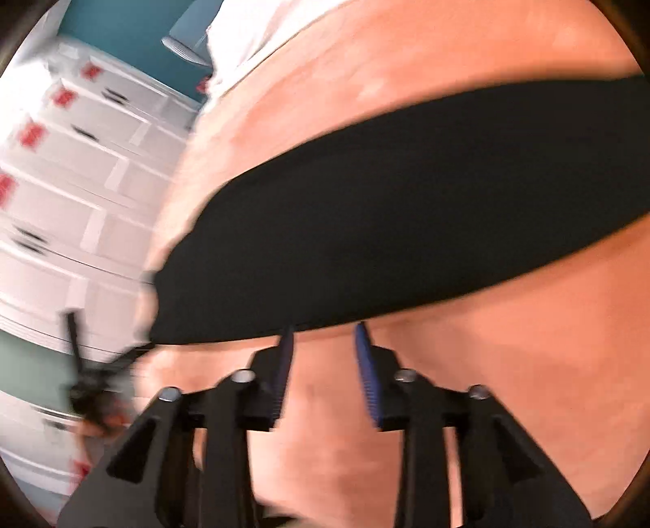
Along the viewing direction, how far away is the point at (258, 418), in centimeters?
6.6 centimeters
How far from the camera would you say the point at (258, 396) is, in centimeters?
7.4 centimeters
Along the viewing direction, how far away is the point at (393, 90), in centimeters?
23.9 centimeters
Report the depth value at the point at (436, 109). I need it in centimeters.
18.5 centimeters
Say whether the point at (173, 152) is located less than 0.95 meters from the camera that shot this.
no
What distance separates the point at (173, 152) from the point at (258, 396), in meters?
2.000 meters
